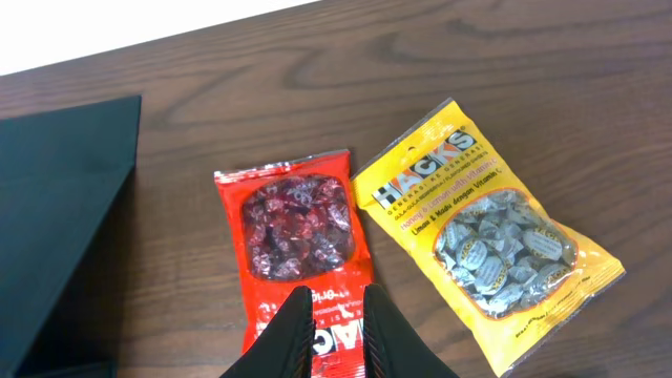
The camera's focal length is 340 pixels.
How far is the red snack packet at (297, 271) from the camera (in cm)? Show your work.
Physical size ≈ 9.3 cm
Endpoints: (242, 281), (369, 260)
Size in the image = √((369 − 242)² + (281 − 260)²) = 129 px
Distance from the camera = focal length × physical size / size in the image = 340 × 9.3 / 129 = 24.5 cm
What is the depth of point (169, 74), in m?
0.347
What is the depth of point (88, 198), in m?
0.289
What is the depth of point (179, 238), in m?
0.287
